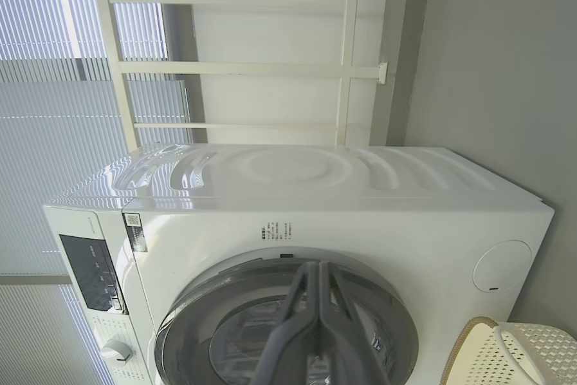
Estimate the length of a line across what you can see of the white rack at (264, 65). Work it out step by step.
Real span ≈ 75.8 cm
Edges: (110, 70), (352, 63)
Span in the image = √((352 - 110)² + (70 - 63)²) = 242 px
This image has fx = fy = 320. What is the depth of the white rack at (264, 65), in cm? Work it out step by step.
Distance from the camera = focal length × real span / span in the image = 320 × 75.8 / 242 = 100.2 cm
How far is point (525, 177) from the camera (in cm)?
55.1
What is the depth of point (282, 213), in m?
0.438
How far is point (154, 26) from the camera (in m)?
0.983
